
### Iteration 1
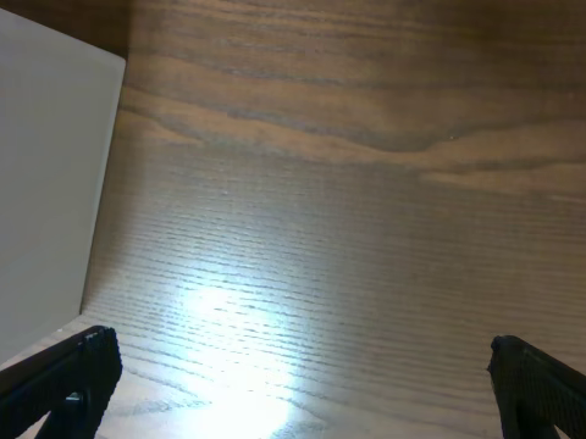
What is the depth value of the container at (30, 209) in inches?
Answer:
8.0 inches
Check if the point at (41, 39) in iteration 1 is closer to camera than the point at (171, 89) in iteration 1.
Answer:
Yes
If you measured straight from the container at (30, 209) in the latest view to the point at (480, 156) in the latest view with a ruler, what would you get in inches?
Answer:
10.0 inches

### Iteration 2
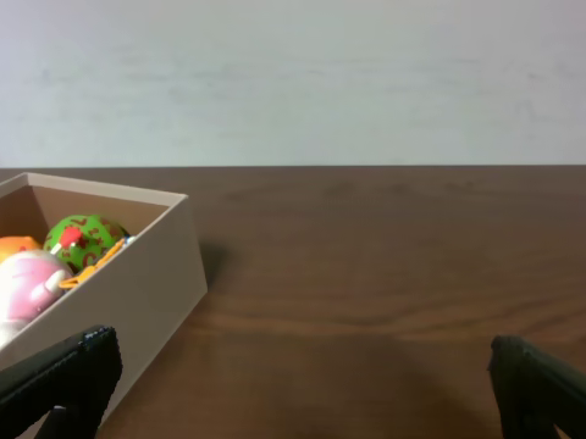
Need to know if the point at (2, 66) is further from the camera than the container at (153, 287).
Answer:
Yes
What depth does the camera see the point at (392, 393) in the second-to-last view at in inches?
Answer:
10.6 inches
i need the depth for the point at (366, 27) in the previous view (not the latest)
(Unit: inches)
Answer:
9.2 inches
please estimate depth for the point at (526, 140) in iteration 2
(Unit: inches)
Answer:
22.9 inches
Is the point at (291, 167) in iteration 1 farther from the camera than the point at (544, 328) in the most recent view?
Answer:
No
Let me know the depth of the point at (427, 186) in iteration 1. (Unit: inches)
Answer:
9.7 inches
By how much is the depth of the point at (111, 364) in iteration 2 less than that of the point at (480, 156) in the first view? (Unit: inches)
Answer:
5.6 inches
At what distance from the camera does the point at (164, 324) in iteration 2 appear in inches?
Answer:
12.7 inches
